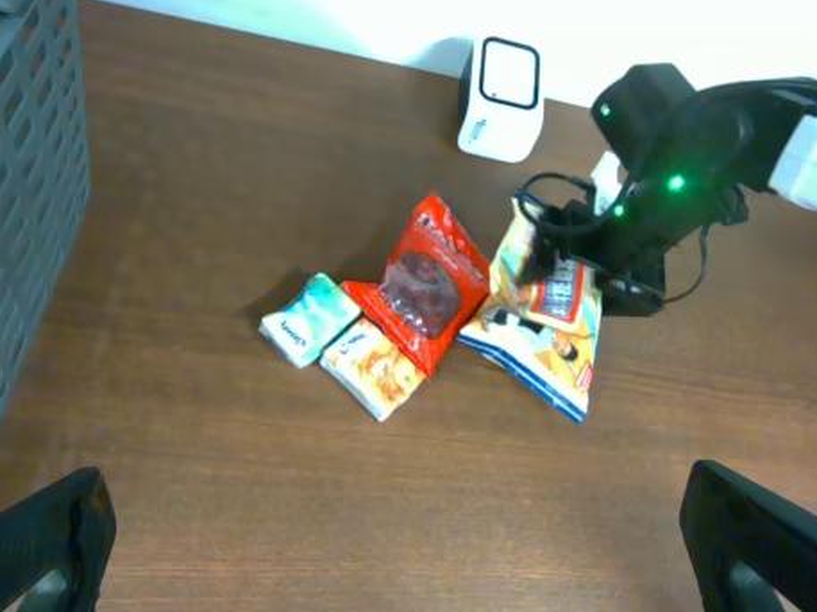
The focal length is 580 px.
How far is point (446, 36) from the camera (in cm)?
71.5
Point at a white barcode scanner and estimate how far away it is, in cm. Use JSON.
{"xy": [501, 101], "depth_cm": 65.0}
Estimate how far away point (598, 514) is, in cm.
50.3
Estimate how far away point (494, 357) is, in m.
0.51
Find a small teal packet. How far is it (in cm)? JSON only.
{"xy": [306, 324], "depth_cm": 48.7}
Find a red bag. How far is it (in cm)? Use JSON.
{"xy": [429, 292], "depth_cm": 52.8}
